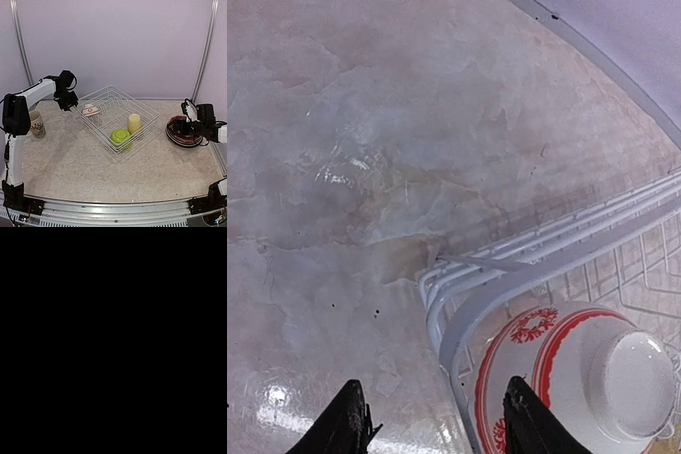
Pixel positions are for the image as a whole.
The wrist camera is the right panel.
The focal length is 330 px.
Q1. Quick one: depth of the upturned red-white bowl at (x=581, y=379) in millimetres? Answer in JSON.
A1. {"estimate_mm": 118}

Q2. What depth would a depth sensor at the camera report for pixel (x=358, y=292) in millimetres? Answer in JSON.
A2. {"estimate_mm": 179}

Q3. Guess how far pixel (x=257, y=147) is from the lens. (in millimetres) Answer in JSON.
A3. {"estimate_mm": 154}

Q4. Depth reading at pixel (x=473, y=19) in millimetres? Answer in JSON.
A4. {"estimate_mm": 191}

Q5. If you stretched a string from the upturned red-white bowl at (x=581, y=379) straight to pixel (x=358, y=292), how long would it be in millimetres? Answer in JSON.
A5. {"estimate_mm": 123}

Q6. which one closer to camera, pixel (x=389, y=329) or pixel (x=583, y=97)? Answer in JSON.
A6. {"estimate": "pixel (x=389, y=329)"}

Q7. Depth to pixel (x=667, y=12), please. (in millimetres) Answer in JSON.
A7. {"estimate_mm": 169}

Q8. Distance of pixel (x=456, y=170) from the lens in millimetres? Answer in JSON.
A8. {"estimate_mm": 193}

